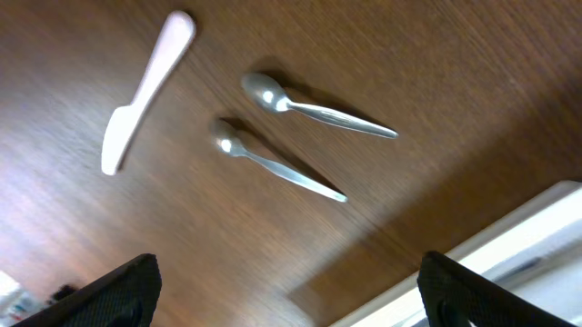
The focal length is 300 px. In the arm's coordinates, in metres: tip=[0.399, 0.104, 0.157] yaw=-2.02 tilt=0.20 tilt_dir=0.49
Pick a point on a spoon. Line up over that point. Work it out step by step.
Spoon: at (261, 86)
Spot straight below the gripper: (324, 140)
Offset right in the picture: about -0.051 m
Offset up in the picture: about 0.043 m
Picture right, in the arm's axes = (cos(yaw), sin(yaw)) = (cos(-2.02), sin(-2.02)) = (-0.434, -0.901)
Picture up, in the arm's axes = (-sin(yaw), cos(yaw)) = (0.901, -0.434)
Move = offset right * picture right + offset up * picture up = -0.051 * (-0.434, -0.901) + 0.043 * (0.901, -0.434) = (0.061, 0.027) m
New position = tip + move = (0.399, 0.104) + (0.061, 0.027) = (0.460, 0.131) m
Length of the move = sqrt(0.061^2 + 0.027^2) = 0.067 m
Lined up already (within 0.02 m)? 0.067 >= 0.02, so no
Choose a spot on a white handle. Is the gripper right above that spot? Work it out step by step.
White handle: at (178, 30)
Spot straight below the gripper: (324, 140)
Offset right in the picture: about -0.118 m
Offset up in the picture: about 0.085 m
Picture right, in the arm's axes = (cos(yaw), sin(yaw)) = (cos(-2.02), sin(-2.02)) = (-0.434, -0.901)
Picture up, in the arm's axes = (-sin(yaw), cos(yaw)) = (0.901, -0.434)
Move = offset right * picture right + offset up * picture up = -0.118 * (-0.434, -0.901) + 0.085 * (0.901, -0.434) = (0.128, 0.069) m
New position = tip + move = (0.399, 0.104) + (0.128, 0.069) = (0.527, 0.173) m
Length of the move = sqrt(0.128^2 + 0.069^2) = 0.145 m
Lined up (within 0.02 m)? 0.145 >= 0.02, so no
